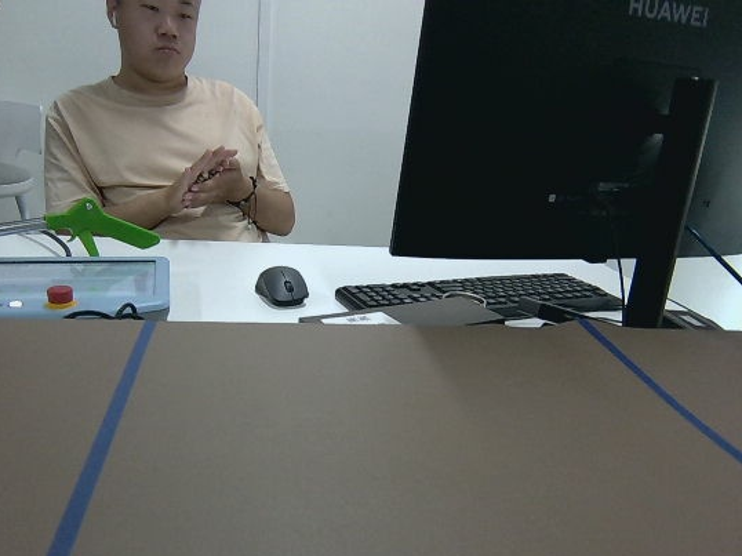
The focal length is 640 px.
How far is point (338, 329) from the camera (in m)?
0.579
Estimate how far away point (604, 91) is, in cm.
66.9
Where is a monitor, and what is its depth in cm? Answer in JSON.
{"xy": [579, 124], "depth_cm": 67.7}
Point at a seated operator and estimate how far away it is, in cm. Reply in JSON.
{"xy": [166, 152], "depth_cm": 132.8}
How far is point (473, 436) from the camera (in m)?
0.419
